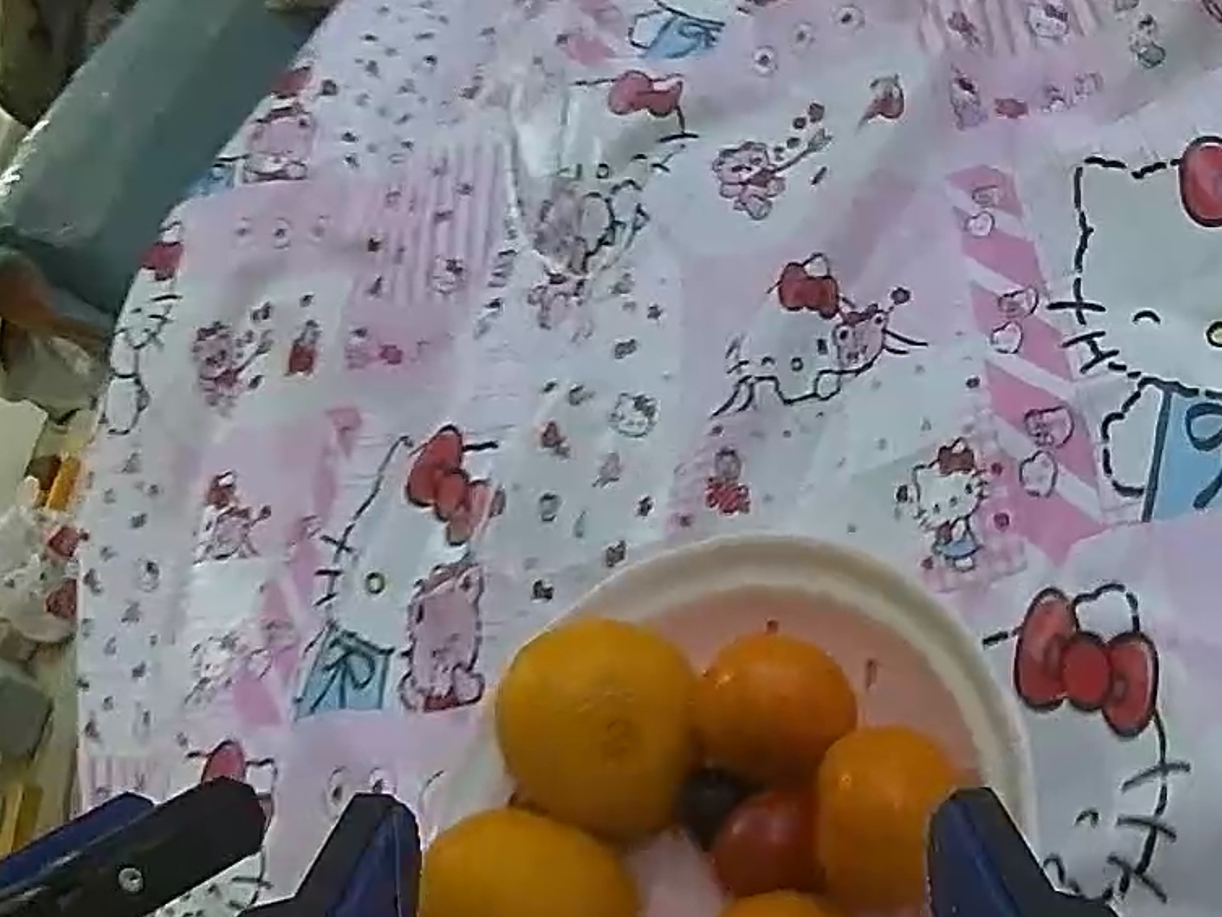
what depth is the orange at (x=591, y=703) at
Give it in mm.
272
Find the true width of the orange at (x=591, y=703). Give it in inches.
2.3
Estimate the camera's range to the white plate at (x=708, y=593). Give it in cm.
30.7
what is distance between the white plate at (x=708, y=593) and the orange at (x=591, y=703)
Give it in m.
0.056
